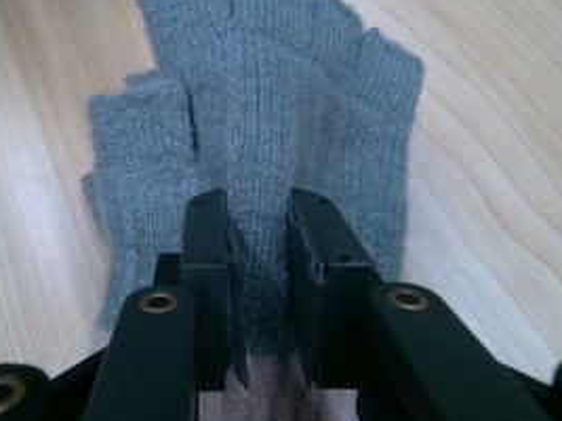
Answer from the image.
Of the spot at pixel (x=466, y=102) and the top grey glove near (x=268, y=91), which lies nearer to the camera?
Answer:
top grey glove near (x=268, y=91)
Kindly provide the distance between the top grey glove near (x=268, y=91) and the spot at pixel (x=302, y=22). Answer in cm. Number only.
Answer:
3.1
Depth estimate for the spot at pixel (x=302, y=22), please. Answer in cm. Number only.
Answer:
12.7
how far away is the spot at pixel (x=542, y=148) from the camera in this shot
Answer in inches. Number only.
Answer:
7.6
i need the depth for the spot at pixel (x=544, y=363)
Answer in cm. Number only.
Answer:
16.6
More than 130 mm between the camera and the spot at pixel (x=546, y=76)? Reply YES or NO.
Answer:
YES
